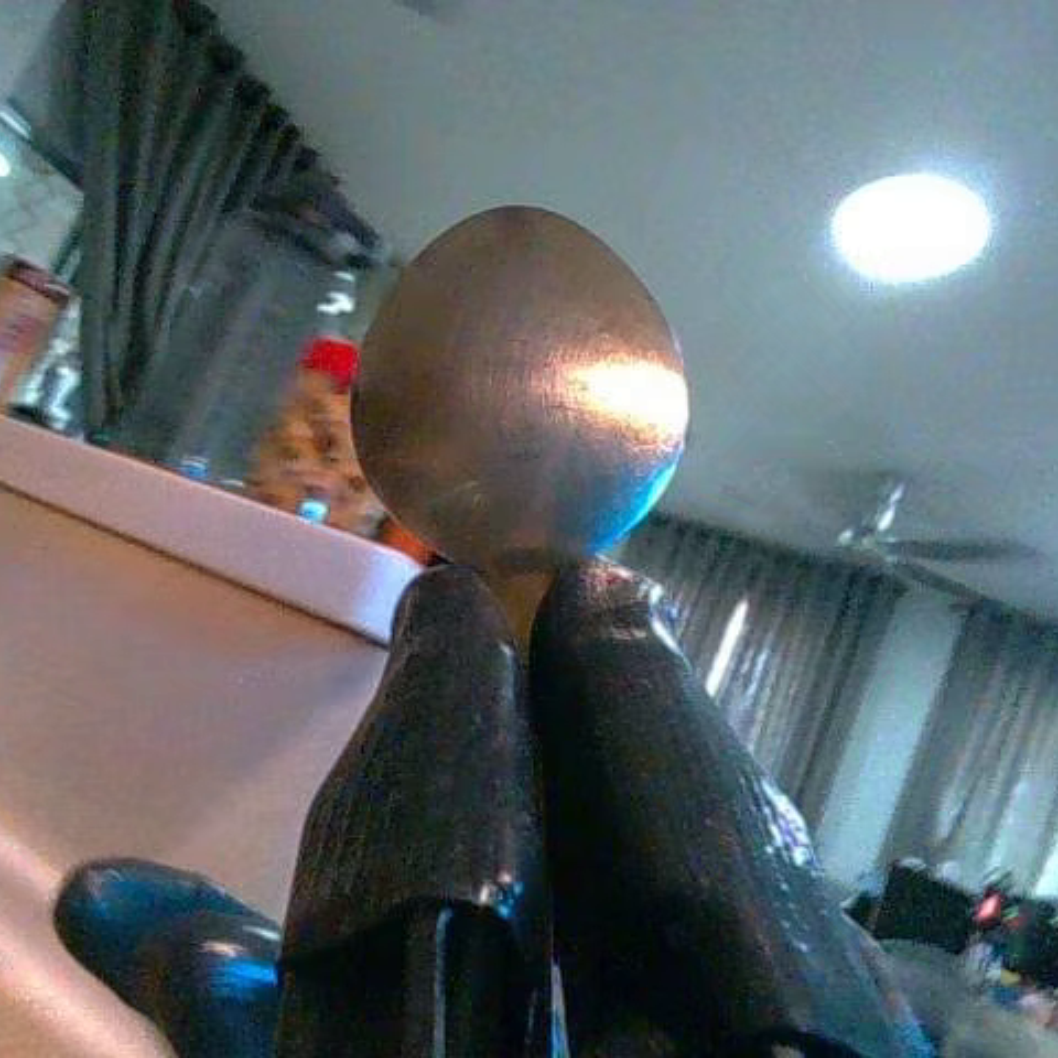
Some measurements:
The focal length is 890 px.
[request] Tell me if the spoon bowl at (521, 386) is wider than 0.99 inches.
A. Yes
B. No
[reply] A
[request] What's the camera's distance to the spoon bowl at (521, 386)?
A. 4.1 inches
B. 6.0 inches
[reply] A
